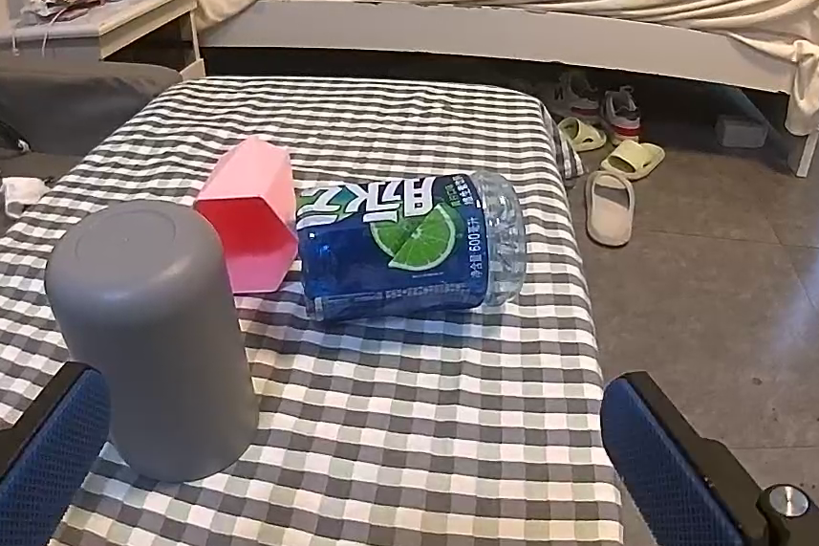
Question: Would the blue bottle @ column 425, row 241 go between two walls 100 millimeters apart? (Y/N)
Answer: Y

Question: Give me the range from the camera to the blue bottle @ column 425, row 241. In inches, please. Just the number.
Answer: 10.9

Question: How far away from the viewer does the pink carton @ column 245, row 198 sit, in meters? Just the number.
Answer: 0.305

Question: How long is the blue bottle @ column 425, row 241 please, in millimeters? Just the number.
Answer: 107

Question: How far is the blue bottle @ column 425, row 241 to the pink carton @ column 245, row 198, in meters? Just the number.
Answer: 0.097

